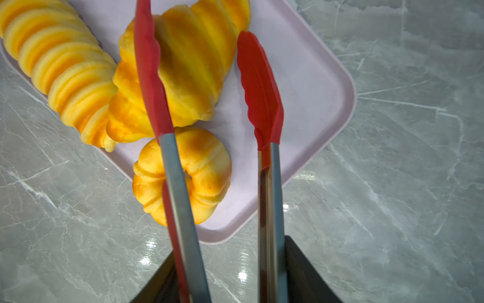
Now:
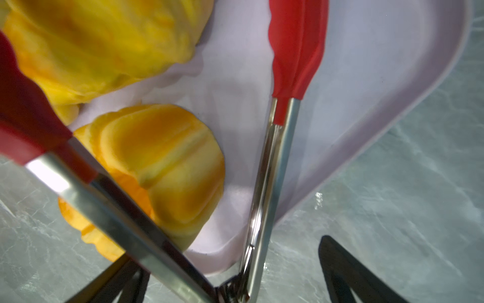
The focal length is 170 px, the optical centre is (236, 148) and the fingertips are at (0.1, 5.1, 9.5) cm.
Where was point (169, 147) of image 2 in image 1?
[207, 152]
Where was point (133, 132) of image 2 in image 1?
[190, 142]
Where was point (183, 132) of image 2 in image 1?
[212, 145]
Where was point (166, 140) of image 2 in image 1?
[205, 148]
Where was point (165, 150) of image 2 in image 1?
[205, 154]
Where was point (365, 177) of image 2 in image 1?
[316, 175]
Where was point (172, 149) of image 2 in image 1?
[208, 154]
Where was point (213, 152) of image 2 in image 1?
[226, 158]
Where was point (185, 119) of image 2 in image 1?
[211, 137]
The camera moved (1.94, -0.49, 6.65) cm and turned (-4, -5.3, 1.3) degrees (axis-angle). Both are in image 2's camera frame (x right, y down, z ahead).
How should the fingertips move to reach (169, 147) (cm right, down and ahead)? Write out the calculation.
Match in image 1: (207, 152)
Lens distortion: small
With the camera's turn undone = (207, 152) rotated by (4, 5.3, -1.3) degrees = (223, 141)
Parallax in x = 223 − 169 = 54 px
Pixels from centre = 223 − 236 = -13 px
Depth = (focal length × move right − pixels from centre × move ahead) ÷ parallax = (170 × 1.94 − (-13) × 6.65) ÷ 54 = (329.8 − (-86.45)) ÷ 54 = 416.25 ÷ 54 = 7.7 cm
Right of the camera = (x − centre x) × depth ÷ focal length = (169 − 236) × 7.7 ÷ 170 = -3.0 cm
Down from the camera = (y − centre y) × depth ÷ focal length = (147 − 148) × 7.7 ÷ 170 = 0.0 cm
From the fingertips = (right, down, depth) − fingertips = (-3.0, 0.0, 7.7) − (0.1, 5.1, 9.5) = (-3.1, -5.1, -1.8) cm
Between the fingers? no
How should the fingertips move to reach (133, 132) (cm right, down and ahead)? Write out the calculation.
Match in image 1: (190, 142)
Lens distortion: small
With the camera's turn undone = (190, 142) rotated by (4, 5.3, -1.3) degrees = (206, 131)
Parallax in x = 206 − 133 = 73 px
Pixels from centre = 206 − 236 = -30 px
Depth = (focal length × move right − pixels from centre × move ahead) ÷ parallax = (170 × 1.94 − (-30) × 6.65) ÷ 73 = (329.8 − (-199.5)) ÷ 73 = 529.3 ÷ 73 = 7.3 cm
Right of the camera = (x − centre x) × depth ÷ focal length = (133 − 236) × 7.3 ÷ 170 = -4.4 cm
Down from the camera = (y − centre y) × depth ÷ focal length = (132 − 148) × 7.3 ÷ 170 = -0.7 cm
From the fingertips = (right, down, depth) − fingertips = (-4.4, -0.7, 7.3) − (0.1, 5.1, 9.5) = (-4.5, -5.8, -2.2) cm
Between the fingers? no
